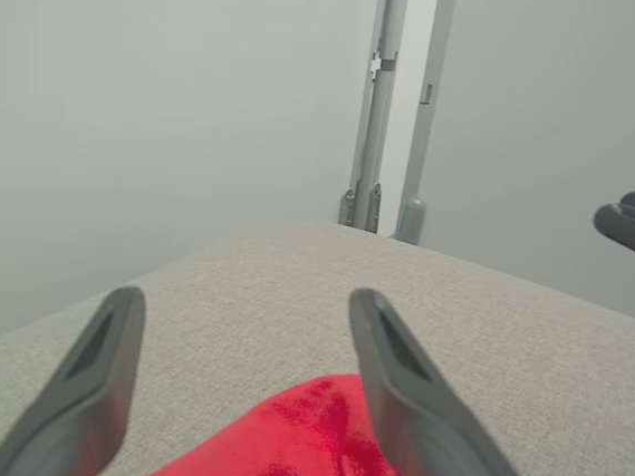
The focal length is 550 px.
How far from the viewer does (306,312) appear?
0.405m

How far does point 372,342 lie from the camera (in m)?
0.091

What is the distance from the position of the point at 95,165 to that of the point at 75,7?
19.1 centimetres

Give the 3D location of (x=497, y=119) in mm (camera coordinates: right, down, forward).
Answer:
(324, -214, 1041)

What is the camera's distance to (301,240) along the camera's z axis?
538 mm

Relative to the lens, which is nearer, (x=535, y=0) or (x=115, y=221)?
(x=115, y=221)

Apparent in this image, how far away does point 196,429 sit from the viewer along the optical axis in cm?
27.0

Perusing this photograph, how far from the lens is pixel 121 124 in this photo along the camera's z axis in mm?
707

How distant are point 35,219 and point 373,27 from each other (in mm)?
735

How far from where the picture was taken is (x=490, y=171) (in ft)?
3.507

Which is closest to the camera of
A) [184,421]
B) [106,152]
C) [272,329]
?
[184,421]

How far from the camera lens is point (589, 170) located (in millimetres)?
971

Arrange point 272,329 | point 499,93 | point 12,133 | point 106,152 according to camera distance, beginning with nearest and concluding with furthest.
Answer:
1. point 272,329
2. point 12,133
3. point 106,152
4. point 499,93

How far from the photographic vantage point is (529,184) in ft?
3.384

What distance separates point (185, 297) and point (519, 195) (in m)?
0.794

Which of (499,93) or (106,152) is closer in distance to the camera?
(106,152)

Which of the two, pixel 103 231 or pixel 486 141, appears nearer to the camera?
pixel 103 231

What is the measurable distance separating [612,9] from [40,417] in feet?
3.210

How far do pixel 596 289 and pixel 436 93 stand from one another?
1.501 feet

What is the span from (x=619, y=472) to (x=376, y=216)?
900mm

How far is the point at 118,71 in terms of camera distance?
2.228 ft

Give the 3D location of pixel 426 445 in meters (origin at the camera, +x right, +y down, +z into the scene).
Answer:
(0.014, 0.028, 0.073)

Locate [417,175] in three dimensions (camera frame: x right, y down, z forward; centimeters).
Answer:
(20.3, -12.7, 115.6)
